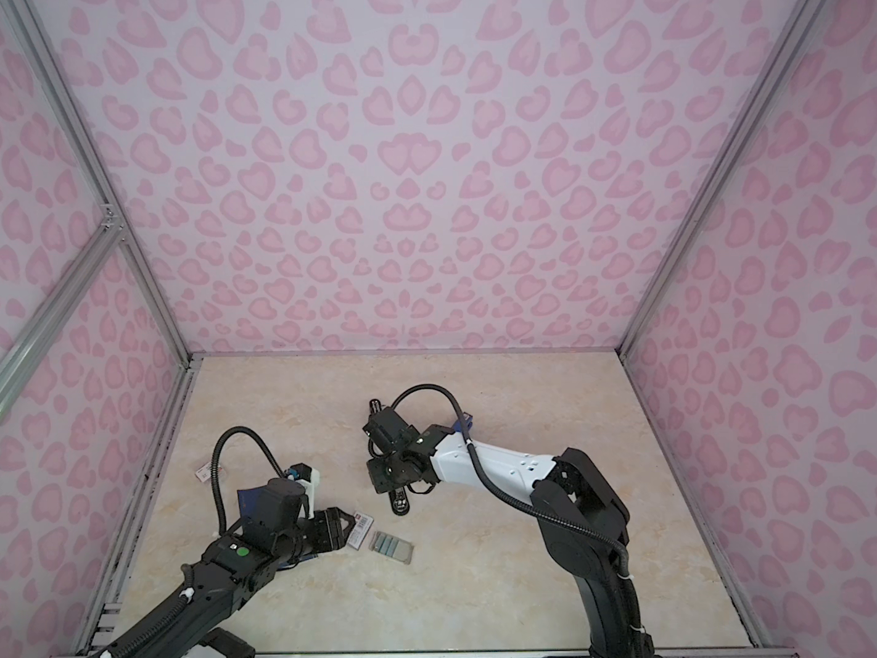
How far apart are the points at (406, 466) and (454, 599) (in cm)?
30.6
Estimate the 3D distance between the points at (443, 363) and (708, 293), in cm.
59.3
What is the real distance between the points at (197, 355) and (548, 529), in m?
1.020
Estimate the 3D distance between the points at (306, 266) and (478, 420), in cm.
54.0
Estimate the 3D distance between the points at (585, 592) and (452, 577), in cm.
30.4
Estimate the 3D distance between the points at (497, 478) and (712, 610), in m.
0.575
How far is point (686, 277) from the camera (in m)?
1.034
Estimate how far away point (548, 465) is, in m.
0.562
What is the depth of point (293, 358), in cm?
122.7
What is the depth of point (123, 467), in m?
0.996
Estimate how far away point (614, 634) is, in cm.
61.5
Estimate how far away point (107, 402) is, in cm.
94.5
